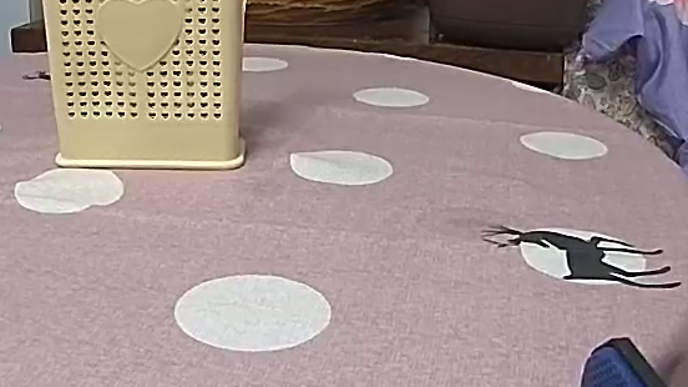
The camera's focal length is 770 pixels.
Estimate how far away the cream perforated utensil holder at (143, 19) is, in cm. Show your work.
True size ≈ 13.1 cm
Opposite edges: (49, 51), (241, 53)
Apparent size = √((241 - 49)² + (53 - 51)²) = 192 px
Distance = focal length · true size / apparent size = 770 · 13.1 / 192 = 52.5 cm
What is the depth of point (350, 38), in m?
1.00
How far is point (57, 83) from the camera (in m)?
0.51
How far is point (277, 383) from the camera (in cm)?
29.2
